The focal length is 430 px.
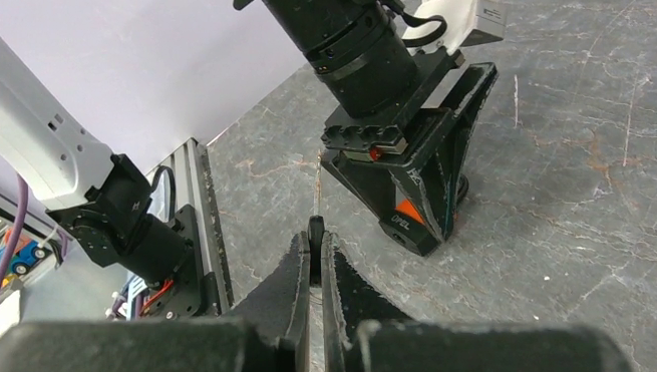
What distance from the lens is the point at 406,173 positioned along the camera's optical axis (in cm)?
25.9

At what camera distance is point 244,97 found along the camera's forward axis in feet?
2.458

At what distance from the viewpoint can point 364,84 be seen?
26.6cm

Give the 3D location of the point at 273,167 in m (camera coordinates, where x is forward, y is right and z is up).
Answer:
(0.528, -0.068, 0.022)

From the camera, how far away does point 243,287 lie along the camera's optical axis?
41.5cm

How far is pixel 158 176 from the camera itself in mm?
703

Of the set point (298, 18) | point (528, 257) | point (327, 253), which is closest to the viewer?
point (327, 253)

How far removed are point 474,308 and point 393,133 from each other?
122 mm

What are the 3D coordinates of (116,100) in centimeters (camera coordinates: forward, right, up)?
(68.6, -33.8, 13.6)

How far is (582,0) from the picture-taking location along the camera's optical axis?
1.338 ft

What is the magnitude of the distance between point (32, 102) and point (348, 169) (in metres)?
0.260

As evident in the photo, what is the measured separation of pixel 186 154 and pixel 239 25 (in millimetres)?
226

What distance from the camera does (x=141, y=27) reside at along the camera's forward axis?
64.7cm

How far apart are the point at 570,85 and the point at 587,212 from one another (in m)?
0.126

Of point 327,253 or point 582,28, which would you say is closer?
point 327,253

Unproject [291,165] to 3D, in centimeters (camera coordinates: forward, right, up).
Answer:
(50.9, -4.4, 2.4)

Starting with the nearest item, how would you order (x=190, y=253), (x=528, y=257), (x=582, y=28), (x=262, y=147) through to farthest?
1. (x=528, y=257)
2. (x=582, y=28)
3. (x=190, y=253)
4. (x=262, y=147)

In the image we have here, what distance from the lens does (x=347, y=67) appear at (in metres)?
0.258

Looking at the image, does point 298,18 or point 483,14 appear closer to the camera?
point 298,18

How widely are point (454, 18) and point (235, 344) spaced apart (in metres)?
0.315

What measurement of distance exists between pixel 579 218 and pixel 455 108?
104 millimetres

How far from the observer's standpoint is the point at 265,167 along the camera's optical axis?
1.769 ft

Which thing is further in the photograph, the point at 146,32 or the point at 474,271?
the point at 146,32
